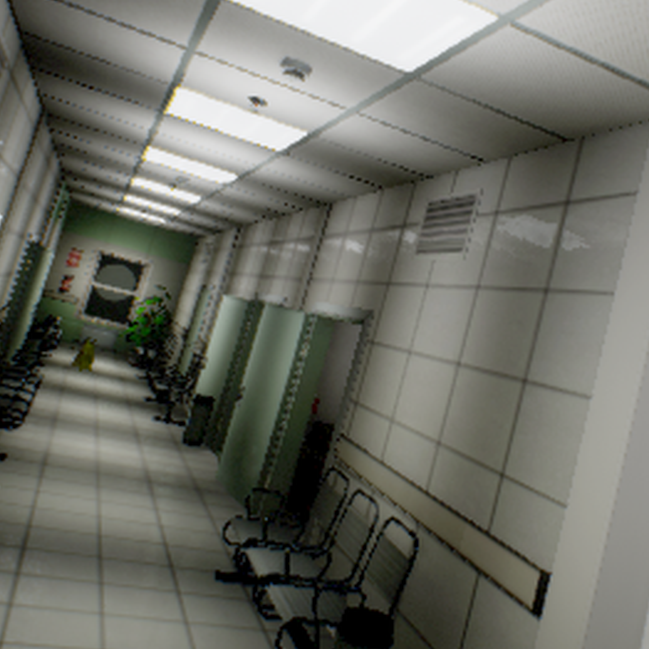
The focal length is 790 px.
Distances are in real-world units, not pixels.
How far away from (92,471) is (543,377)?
19.3 feet

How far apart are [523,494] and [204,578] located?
3.12 meters

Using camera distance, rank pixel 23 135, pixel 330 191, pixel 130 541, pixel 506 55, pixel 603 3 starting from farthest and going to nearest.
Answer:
pixel 330 191 → pixel 23 135 → pixel 130 541 → pixel 506 55 → pixel 603 3

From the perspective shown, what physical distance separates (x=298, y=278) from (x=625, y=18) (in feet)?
22.7

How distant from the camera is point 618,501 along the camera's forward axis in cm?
316

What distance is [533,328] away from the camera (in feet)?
13.4

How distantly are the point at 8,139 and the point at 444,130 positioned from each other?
370 cm

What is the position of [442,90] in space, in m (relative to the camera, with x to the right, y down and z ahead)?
(0.62, -1.22, 3.95)

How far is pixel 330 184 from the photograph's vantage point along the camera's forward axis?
7.60 m

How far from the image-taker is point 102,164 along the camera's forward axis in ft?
35.9

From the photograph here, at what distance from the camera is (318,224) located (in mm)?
9061

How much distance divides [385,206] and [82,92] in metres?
2.64

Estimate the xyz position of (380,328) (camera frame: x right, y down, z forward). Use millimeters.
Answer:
(478, -1, 6329)

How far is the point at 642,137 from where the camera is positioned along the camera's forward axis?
353 cm

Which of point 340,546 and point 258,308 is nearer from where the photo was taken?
point 340,546

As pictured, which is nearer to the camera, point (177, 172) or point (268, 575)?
point (268, 575)

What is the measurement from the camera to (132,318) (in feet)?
66.8

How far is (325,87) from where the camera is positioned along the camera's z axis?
4516mm

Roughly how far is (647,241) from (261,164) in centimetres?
497

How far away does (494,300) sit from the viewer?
15.1ft

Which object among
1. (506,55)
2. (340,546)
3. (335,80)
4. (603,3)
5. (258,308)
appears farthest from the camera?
(258,308)

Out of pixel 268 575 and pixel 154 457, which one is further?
pixel 154 457

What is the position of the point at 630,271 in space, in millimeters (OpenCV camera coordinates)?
(1370, -244, 3357)
